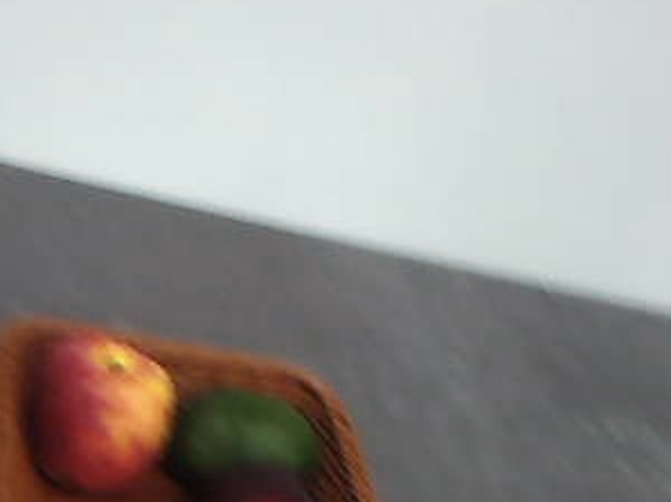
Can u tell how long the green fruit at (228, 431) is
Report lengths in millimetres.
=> 71 mm
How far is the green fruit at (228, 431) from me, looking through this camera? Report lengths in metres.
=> 0.514 m
